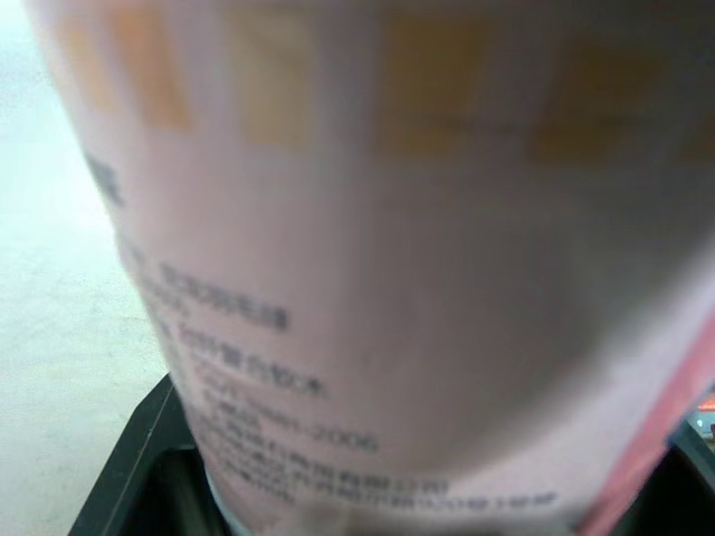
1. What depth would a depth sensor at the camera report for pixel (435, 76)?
Approximately 0.051 m.
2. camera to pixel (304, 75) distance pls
About 0.056 m.
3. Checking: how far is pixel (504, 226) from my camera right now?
Depth: 0.053 m.
